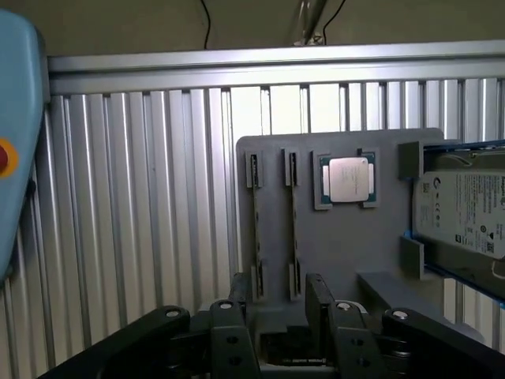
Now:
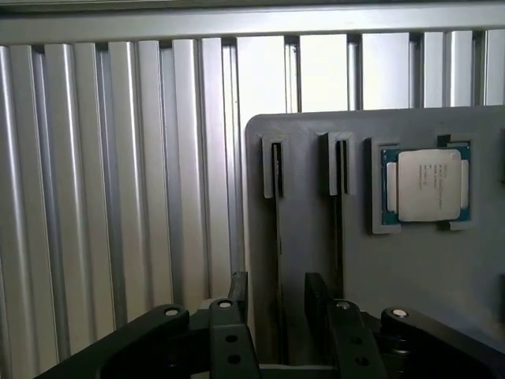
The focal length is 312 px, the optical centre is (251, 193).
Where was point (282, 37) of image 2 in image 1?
[258, 87]
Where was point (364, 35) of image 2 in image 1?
[310, 85]
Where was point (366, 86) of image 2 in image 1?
[312, 117]
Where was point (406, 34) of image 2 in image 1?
[337, 84]
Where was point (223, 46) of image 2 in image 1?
[222, 93]
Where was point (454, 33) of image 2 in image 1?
[367, 84]
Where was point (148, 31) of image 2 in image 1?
[173, 84]
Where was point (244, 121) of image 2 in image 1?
[235, 141]
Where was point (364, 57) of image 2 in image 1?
[311, 99]
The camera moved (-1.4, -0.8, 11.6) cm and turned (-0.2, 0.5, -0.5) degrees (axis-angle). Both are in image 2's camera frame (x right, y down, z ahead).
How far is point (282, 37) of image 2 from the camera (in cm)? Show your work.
Same point in image 1: (258, 87)
Lens distortion: small
Corrected for the turn = (258, 87) rotated by (0.2, -0.5, 0.5) degrees = (256, 86)
Parallax in y = 86 − 37 = 49 px
Pixels from centre = 86 − 193 = -107 px
Depth = (focal length × move down − pixels from centre × move ahead) ÷ parallax = (312 × (-0.8) − (-107) × 11.6) ÷ 49 = (-249.6 − (-1241.2)) ÷ 49 = 991.6 ÷ 49 = 20.2 cm
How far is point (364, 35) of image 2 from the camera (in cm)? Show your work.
Same point in image 1: (310, 85)
Lens distortion: small
Corrected for the turn = (310, 85) rotated by (0.2, -0.5, 0.5) degrees = (308, 84)
Parallax in x = 308 − 364 = -56 px
Pixels from centre = 308 − 251 = 57 px
Depth = (focal length × move right − pixels from centre × move ahead) ÷ parallax = (312 × (-1.4) − 57 × 11.6) ÷ (-56) = (-436.8 − 661.2) ÷ (-56) = -1098 ÷ (-56) = 19.6 cm
